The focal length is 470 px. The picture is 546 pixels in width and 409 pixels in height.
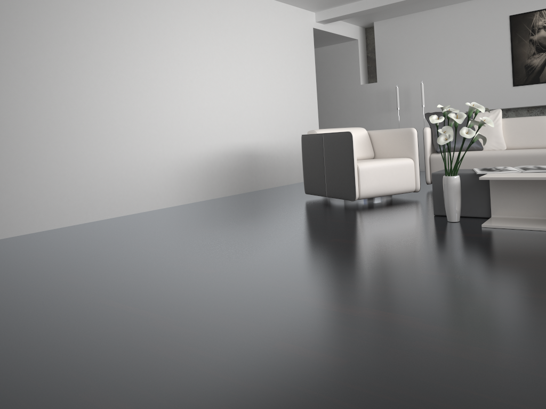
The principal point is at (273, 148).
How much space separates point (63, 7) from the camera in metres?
4.01

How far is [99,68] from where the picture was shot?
426 cm

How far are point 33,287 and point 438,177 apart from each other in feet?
8.69

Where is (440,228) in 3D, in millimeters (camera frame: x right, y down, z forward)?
(1068, 510, 2991)

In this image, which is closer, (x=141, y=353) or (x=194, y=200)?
(x=141, y=353)

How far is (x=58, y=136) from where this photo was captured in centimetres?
394

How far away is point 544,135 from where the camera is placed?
15.8 feet

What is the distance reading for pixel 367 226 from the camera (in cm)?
320

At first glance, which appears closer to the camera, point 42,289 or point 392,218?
point 42,289

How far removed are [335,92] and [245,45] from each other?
3.03 meters

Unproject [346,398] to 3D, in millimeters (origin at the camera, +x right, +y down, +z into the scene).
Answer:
(177, 600, 1126)

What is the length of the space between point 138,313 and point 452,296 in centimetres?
119

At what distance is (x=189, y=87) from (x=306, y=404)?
14.1 feet

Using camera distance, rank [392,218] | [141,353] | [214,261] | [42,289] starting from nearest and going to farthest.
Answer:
[141,353], [42,289], [214,261], [392,218]

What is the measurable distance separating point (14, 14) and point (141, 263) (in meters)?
2.42

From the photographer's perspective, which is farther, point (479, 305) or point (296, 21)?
point (296, 21)

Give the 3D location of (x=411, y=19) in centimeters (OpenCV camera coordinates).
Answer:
(222, -205, 751)

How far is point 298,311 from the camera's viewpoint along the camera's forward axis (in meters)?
1.70

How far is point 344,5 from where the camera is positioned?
22.2 ft

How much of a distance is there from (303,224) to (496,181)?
1.34 metres

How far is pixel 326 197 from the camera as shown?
4802 mm

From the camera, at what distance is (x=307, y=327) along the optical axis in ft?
5.12

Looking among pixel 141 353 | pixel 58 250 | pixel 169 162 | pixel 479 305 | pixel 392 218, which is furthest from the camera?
pixel 169 162
